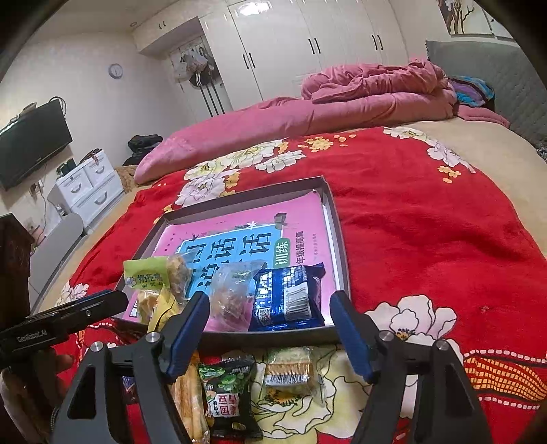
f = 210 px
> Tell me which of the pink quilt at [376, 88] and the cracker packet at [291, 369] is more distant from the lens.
the pink quilt
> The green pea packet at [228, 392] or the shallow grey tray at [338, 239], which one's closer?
the green pea packet
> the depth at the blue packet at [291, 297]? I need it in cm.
16.7 cm
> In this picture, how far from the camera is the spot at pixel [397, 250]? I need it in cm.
19.4 cm
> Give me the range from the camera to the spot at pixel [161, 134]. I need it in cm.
229.4 cm
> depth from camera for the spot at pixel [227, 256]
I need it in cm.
26.7 cm
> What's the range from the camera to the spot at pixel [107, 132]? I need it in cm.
150.1 cm
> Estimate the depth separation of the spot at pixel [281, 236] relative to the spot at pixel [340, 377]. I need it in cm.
14.1 cm
